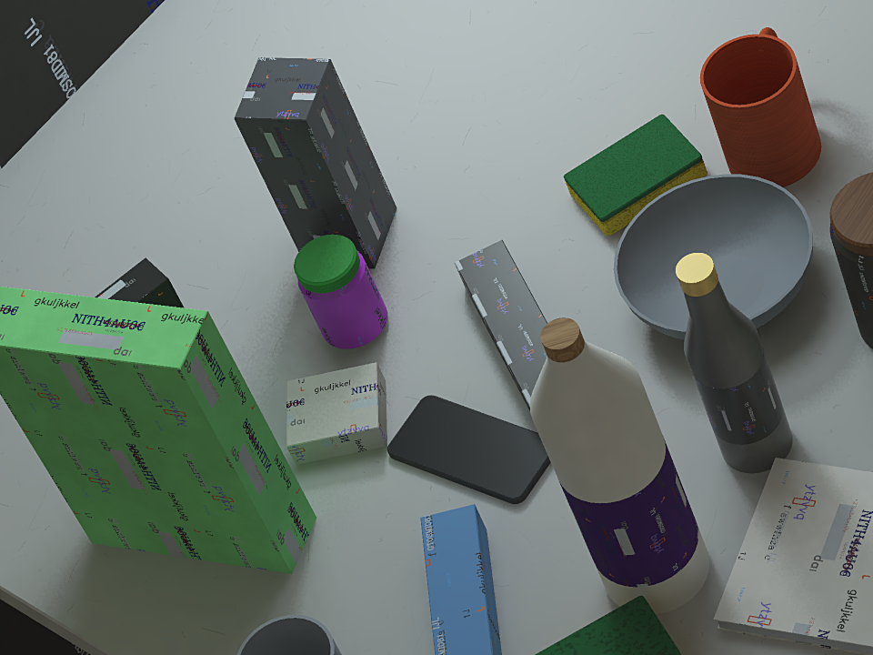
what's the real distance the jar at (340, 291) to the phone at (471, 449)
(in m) 0.2 m
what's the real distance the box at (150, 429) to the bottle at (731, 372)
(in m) 0.5 m
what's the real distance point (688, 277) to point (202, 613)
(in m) 0.5 m
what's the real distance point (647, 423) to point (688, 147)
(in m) 0.5 m
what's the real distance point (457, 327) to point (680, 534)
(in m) 0.4 m
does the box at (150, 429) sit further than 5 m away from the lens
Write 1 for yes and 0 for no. 0
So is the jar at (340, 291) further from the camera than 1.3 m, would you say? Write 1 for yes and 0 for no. 1
